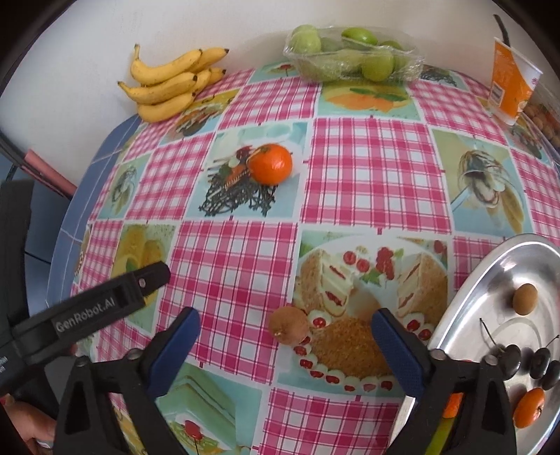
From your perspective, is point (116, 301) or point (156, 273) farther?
point (156, 273)

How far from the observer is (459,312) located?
0.092 meters

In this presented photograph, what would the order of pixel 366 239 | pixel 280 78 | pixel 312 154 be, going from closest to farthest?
pixel 366 239
pixel 312 154
pixel 280 78

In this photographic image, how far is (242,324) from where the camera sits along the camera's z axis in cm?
15.1

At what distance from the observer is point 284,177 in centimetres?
17.1

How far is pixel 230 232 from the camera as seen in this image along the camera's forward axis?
0.588 ft

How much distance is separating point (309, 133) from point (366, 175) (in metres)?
0.075

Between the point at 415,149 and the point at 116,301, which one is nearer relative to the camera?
the point at 116,301

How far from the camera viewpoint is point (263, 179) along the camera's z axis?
16.9 centimetres

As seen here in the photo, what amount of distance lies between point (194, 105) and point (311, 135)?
0.255 meters

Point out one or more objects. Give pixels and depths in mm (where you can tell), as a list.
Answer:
- mandarin [529,408]
- small brown fruit [289,324]: 121 mm
- bench [230,252]: 173 mm

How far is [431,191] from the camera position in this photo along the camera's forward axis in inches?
5.63

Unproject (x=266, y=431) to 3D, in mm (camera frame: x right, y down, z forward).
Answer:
(-13, 138, 116)

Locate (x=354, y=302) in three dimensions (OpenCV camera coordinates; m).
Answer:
(0.047, 0.038, 0.135)

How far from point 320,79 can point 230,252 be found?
238 millimetres

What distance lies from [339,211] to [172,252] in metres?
0.159

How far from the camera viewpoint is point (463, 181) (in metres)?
0.135

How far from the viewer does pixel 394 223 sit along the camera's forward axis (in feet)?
0.472
